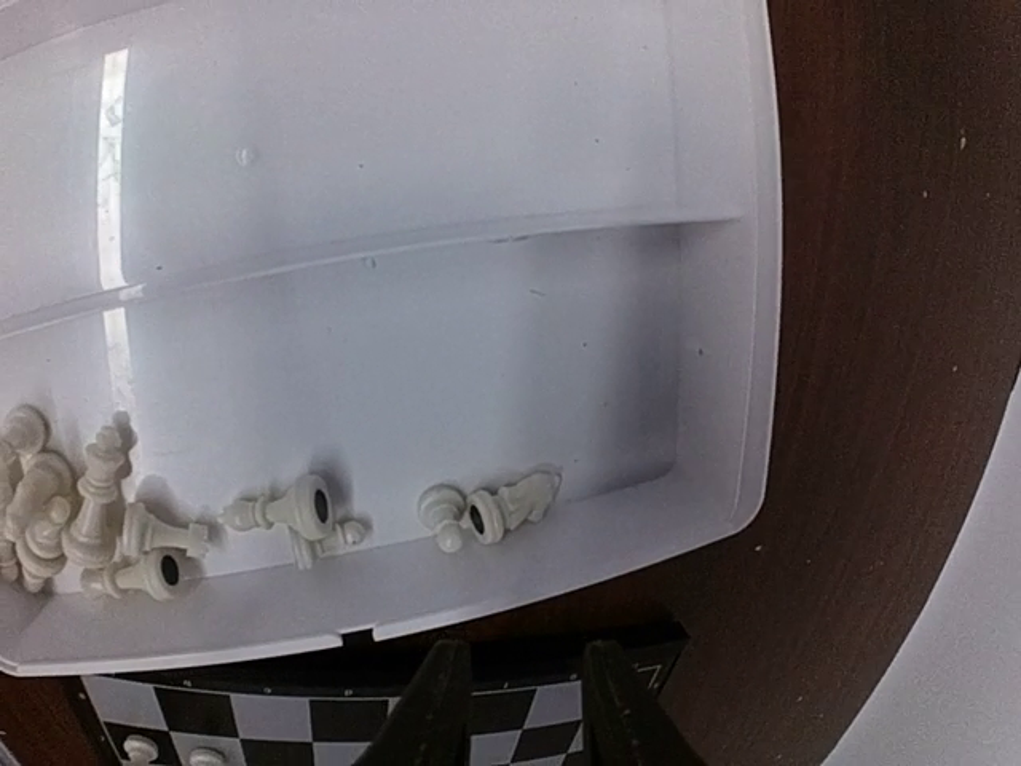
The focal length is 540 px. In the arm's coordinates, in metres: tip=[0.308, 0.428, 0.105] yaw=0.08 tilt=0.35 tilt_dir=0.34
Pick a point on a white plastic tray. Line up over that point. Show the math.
White plastic tray: pixel (394, 248)
Where the gripper would land: (435, 469)
Gap right in the picture ≈ -0.006 m
Gap up in the picture ≈ 0.071 m
Picture right, in the arm's axes = (cos(yaw), sin(yaw)) = (cos(0.08), sin(0.08)) = (0.997, 0.080)
Picture up, in the arm's axes = (-sin(yaw), cos(yaw)) = (-0.080, 0.997)
Move = gap right × picture right + gap up × picture up = -0.006 × (0.997, 0.080) + 0.071 × (-0.080, 0.997) = (-0.012, 0.070) m
Goal = tip + move = (0.308, 0.428) + (-0.012, 0.070) = (0.296, 0.498) m
Distance to move = √((-0.012)² + 0.070²) = 0.071 m
Lined up before the move (within 0.02 m)? 0.071 ≥ 0.02, so no
